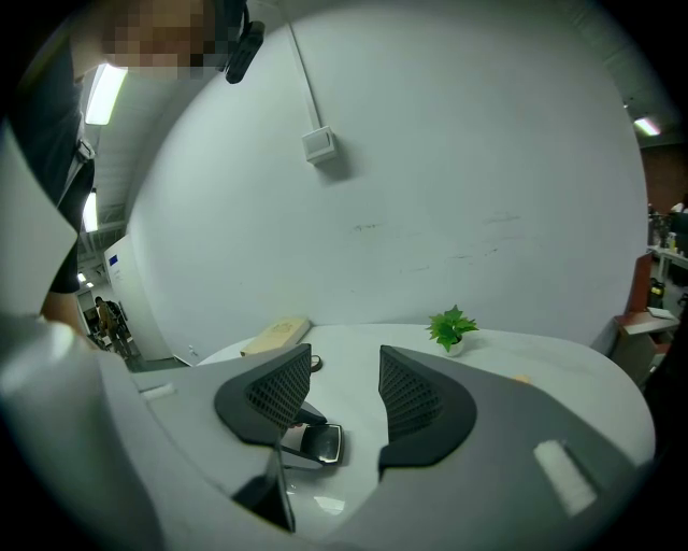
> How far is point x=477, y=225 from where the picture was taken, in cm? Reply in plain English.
Point x=477, y=225 has a depth from the camera of 37.4 cm.
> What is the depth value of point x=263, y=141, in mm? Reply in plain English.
Point x=263, y=141 appears at a camera distance of 453 mm.
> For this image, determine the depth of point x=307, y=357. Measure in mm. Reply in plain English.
The z-distance from the camera to point x=307, y=357 is 104 mm.
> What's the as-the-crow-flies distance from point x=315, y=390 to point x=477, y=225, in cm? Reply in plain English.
From point x=315, y=390 to point x=477, y=225 it is 60.2 cm.
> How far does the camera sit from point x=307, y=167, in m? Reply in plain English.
The z-distance from the camera to point x=307, y=167 is 0.447 m.
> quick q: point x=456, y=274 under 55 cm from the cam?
yes
